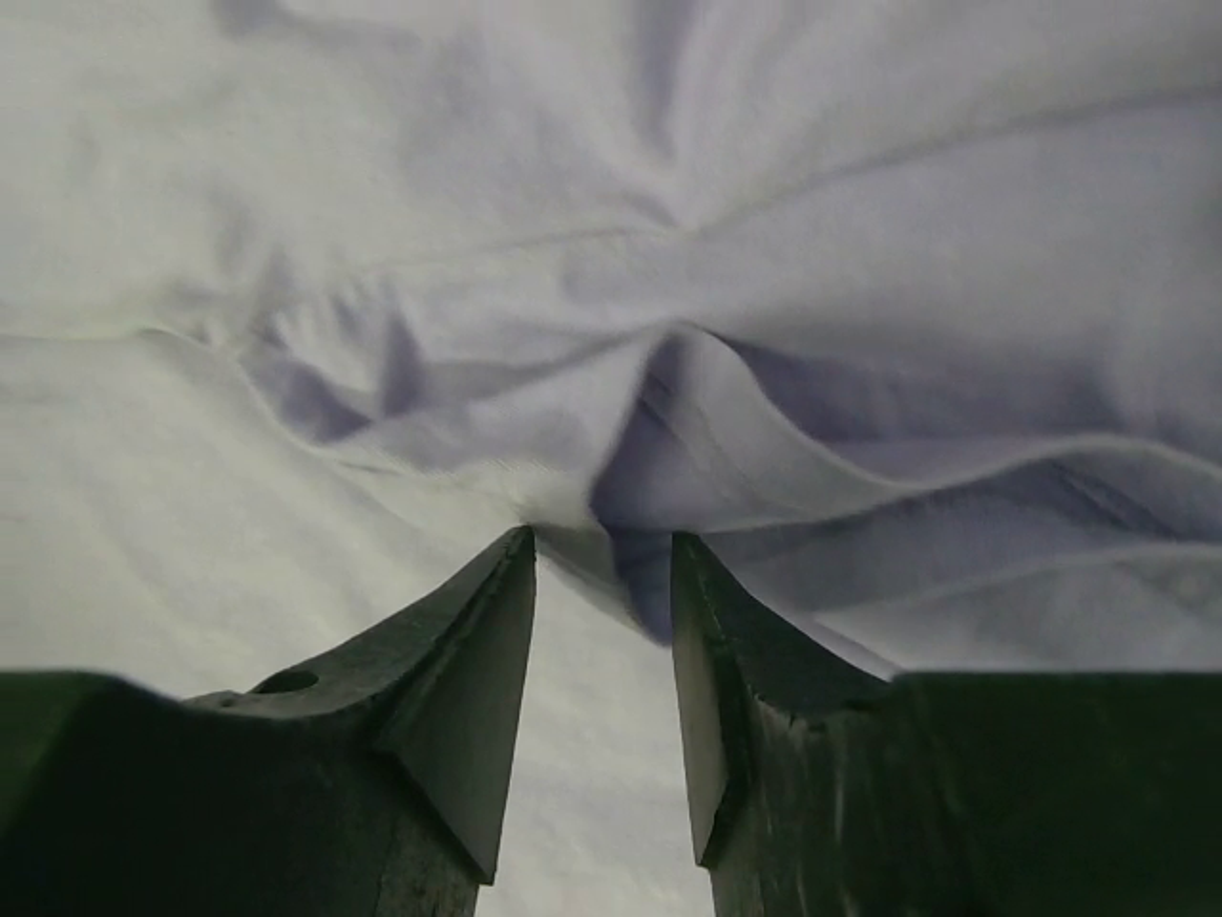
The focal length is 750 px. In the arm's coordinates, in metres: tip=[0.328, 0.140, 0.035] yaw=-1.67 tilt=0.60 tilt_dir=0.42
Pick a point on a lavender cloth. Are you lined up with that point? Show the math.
Lavender cloth: pixel (858, 287)
Going straight down, the gripper lands at: (619, 524)
Offset right in the image ≈ 0.042 m
Offset up in the image ≈ 0.050 m
Image right, in the arm's axes = (cos(yaw), sin(yaw)) = (cos(-1.67), sin(-1.67)) = (-0.099, -0.995)
Image up, in the arm's axes = (-sin(yaw), cos(yaw)) = (0.995, -0.099)
Move = offset right × image right + offset up × image up = 0.042 × (-0.099, -0.995) + 0.050 × (0.995, -0.099) = (0.046, -0.047) m
New position = tip + move = (0.328, 0.140) + (0.046, -0.047) = (0.374, 0.093) m
Length of the move = √(0.046² + (-0.047)²) = 0.066 m
Lined up (within 0.02 m)? 0.066 ≥ 0.02, so no
